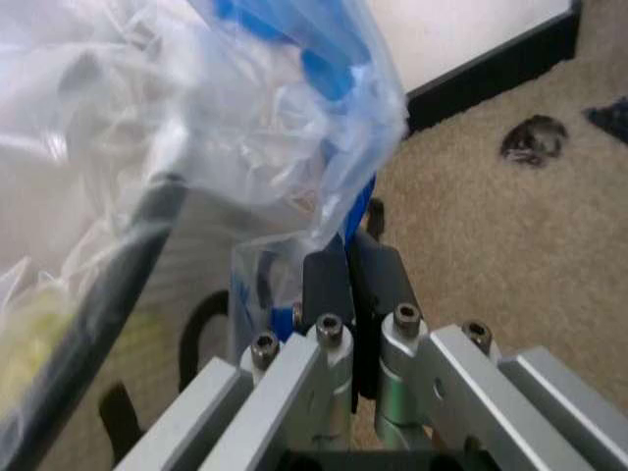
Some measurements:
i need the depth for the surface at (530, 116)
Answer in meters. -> 0.391 m.
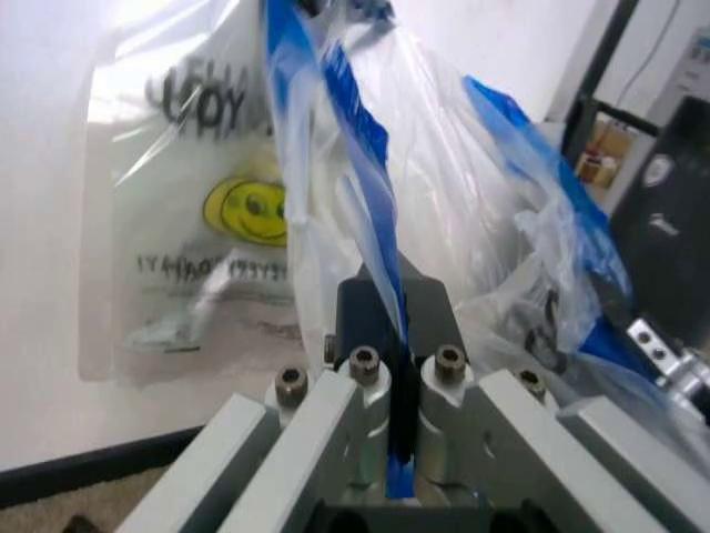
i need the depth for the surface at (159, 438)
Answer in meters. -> 0.548 m.
